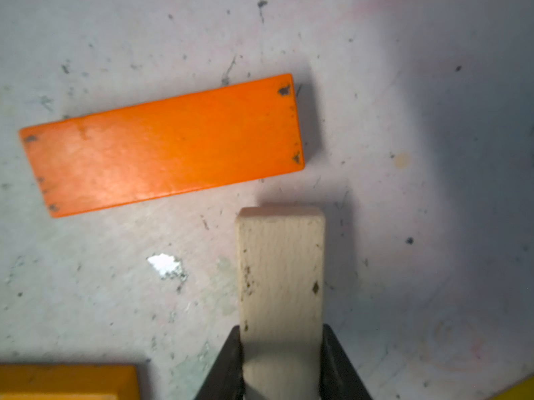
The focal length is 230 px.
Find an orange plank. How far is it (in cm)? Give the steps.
Location: (163, 145)
Opposite edges: (34, 175), (298, 121)
Size in pixels = sqrt((298 - 34)^2 + (175 - 121)^2) = 269 px
Actual size ≈ 9.0 cm
Distance from the camera = focal length * actual size / size in pixels = 230 * 9.0 / 269 = 7.7 cm
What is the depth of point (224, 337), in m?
0.105
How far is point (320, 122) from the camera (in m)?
0.087
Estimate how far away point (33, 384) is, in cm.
9.9
